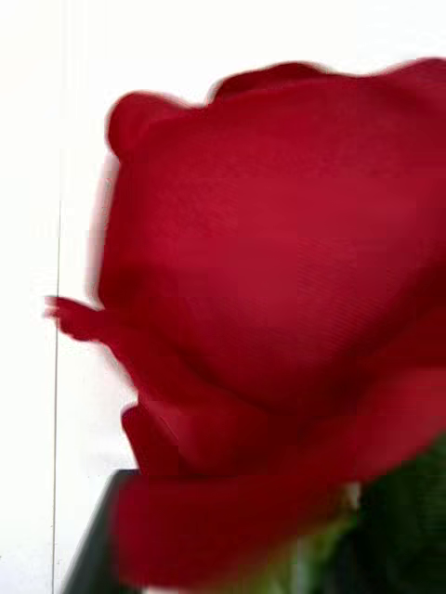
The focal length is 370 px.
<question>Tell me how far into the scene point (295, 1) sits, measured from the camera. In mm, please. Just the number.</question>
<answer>102</answer>
